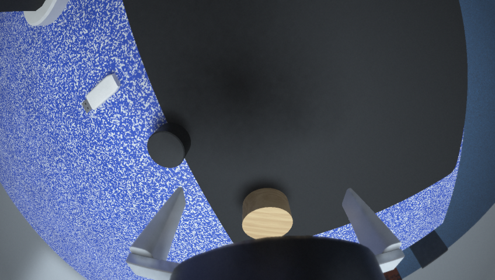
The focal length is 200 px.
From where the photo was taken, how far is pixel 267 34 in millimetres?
137

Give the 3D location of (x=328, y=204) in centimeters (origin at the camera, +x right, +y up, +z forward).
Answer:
(9.2, -7.4, 20.7)

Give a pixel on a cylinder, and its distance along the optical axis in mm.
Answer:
(266, 214), 173 mm

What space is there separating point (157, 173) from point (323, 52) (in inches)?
7.51

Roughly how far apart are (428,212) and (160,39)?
0.446 meters

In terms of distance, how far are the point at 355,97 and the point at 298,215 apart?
0.462 feet

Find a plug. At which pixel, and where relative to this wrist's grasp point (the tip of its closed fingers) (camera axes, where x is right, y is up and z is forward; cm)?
(102, 92), offset (-14.6, 8.0, 2.7)

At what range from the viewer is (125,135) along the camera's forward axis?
0.172m

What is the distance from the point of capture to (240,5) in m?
0.128

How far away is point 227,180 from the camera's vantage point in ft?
0.627

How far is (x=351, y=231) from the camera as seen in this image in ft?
0.759

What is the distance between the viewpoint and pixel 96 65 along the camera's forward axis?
14.2cm

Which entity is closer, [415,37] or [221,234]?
[415,37]

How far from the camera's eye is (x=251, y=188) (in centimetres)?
19.6

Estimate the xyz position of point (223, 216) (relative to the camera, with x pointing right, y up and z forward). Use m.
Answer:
(-0.027, -0.086, 0.213)

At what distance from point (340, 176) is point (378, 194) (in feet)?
0.243

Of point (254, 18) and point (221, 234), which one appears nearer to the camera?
point (254, 18)

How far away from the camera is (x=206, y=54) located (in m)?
0.144
